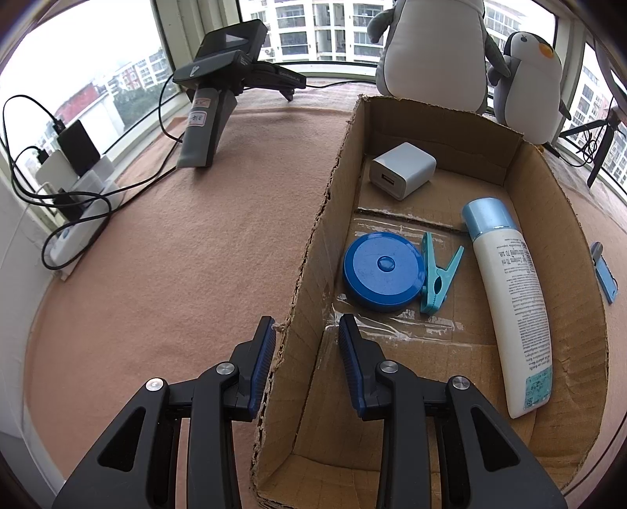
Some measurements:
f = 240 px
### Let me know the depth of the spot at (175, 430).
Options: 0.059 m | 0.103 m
0.059 m

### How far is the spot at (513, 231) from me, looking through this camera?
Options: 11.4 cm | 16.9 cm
11.4 cm

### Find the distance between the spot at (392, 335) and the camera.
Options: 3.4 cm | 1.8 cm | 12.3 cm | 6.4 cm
12.3 cm

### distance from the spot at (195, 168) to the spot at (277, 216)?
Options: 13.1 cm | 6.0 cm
13.1 cm

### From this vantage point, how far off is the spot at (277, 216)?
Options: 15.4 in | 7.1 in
7.1 in

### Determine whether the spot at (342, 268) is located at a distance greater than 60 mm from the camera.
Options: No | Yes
Yes

